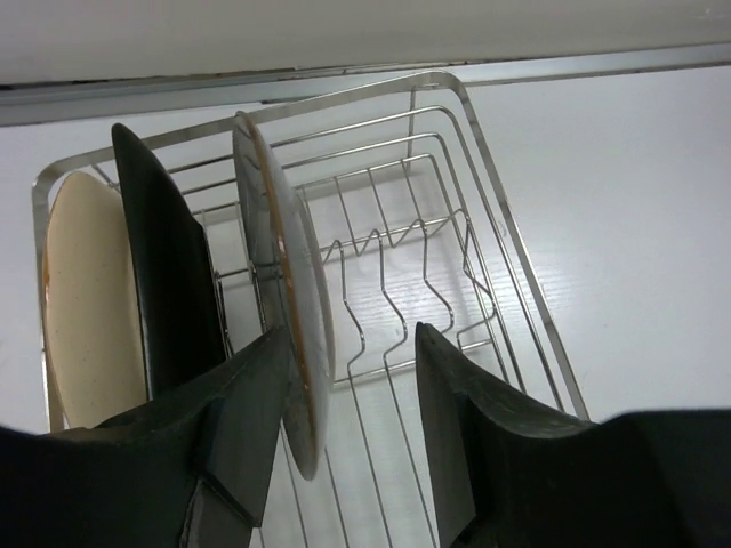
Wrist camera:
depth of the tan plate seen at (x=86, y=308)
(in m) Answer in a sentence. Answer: The estimated depth of the tan plate seen at (x=86, y=308) from the camera is 0.193 metres.
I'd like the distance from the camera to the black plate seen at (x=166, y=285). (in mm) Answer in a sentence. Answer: The camera sees the black plate seen at (x=166, y=285) at a depth of 191 millimetres.
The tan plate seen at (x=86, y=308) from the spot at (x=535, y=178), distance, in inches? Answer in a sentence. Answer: The distance separating the tan plate seen at (x=86, y=308) and the spot at (x=535, y=178) is roughly 14.7 inches.
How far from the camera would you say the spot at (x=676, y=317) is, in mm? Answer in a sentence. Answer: Relative to the camera, the spot at (x=676, y=317) sits at a depth of 383 millimetres.
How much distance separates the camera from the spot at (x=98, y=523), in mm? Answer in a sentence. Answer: The spot at (x=98, y=523) appears at a camera distance of 51 millimetres.
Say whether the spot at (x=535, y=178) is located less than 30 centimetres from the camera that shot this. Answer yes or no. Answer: No
